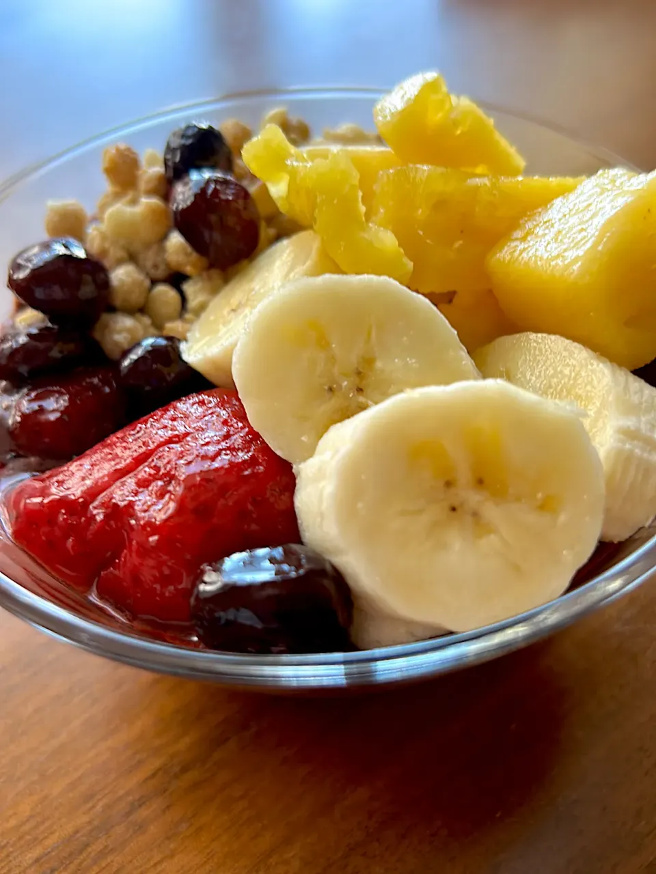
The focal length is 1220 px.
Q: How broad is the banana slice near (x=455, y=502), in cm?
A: 3.2 cm
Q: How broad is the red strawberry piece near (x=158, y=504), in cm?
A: 2.4 cm
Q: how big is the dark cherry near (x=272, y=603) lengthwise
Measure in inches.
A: 0.7 in
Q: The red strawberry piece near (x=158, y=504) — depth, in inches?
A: 5.6 in
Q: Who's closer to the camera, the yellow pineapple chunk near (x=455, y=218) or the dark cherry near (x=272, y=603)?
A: the dark cherry
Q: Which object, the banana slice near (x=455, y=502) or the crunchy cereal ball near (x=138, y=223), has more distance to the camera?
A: the crunchy cereal ball
